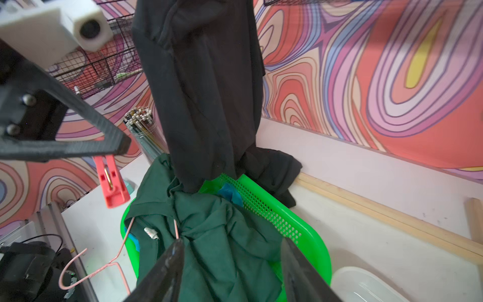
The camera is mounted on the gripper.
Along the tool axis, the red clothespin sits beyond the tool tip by 4.5 centimeters.
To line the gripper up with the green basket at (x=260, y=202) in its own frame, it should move 5.8 centimeters to the right and 17.4 centimeters down.
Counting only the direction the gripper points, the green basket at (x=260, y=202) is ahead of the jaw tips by 22.3 centimeters.
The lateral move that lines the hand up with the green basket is 5.8 centimeters to the right.
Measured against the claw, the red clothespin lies left.
